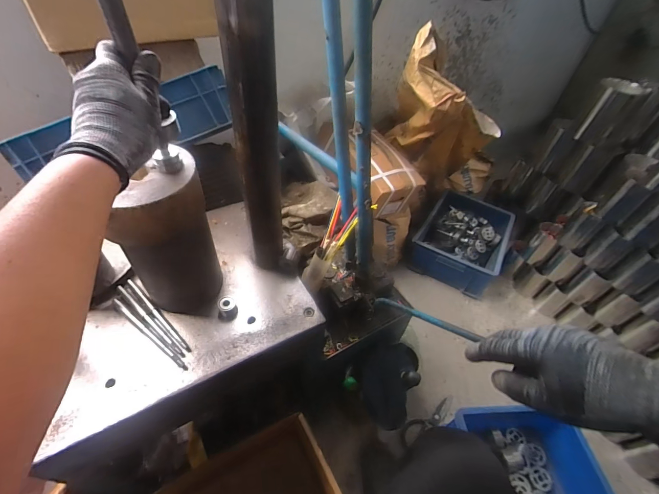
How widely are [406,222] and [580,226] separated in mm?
506

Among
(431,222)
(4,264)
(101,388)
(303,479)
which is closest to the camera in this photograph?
(4,264)

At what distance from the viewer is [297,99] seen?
1089 millimetres

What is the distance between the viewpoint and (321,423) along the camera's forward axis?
783 millimetres

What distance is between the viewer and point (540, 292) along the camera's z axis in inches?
44.61

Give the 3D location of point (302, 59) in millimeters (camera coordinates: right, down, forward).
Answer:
(-85, -584, 1008)

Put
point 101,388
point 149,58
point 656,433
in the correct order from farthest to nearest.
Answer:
point 101,388 → point 149,58 → point 656,433

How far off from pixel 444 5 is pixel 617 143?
0.712 meters

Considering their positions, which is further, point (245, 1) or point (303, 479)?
point (303, 479)

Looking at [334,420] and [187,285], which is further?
[334,420]

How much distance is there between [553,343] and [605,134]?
1.003 meters

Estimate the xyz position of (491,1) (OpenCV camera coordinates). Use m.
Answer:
(0.579, -0.884, 1.181)

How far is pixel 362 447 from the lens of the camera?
2.627ft

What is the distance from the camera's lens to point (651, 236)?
78.5 centimetres

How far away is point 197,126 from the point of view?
2.245ft

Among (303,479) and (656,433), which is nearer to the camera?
(656,433)

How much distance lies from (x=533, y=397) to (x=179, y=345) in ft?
1.585

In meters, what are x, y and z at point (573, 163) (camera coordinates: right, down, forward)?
(0.777, -0.265, 1.042)

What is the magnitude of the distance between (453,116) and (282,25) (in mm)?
564

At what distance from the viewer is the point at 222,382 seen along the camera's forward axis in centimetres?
81.9

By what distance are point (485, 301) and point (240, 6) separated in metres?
1.147

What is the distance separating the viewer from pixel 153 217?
400 mm

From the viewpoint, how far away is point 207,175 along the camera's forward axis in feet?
3.088
